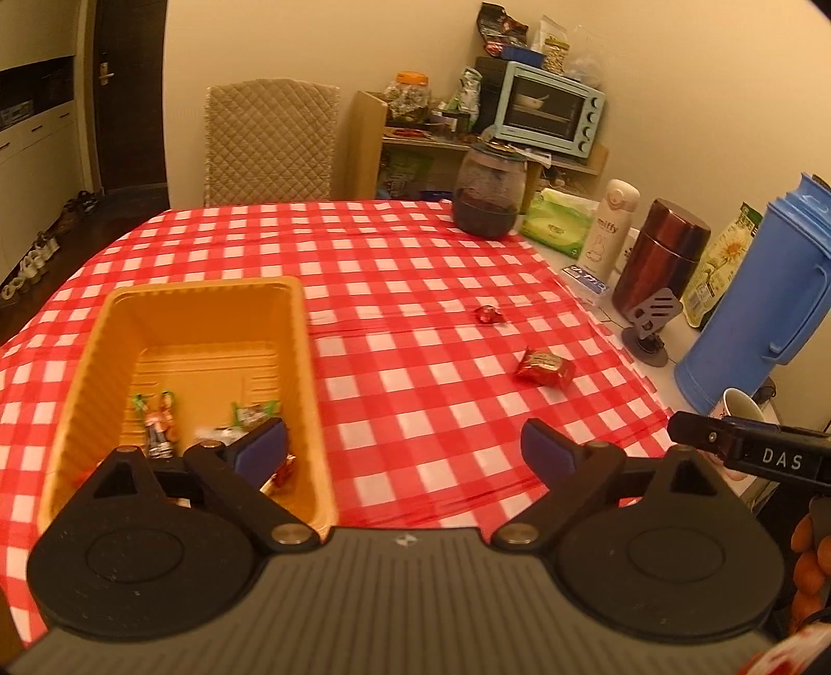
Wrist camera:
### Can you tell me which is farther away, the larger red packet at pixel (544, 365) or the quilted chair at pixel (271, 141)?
The quilted chair.

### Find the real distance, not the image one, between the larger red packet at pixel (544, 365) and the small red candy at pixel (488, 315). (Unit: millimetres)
109 mm.

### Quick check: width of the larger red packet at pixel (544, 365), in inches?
1.5 in.

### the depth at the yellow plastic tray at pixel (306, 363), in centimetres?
30.5 cm.

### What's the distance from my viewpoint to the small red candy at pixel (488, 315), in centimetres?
48.6 cm.

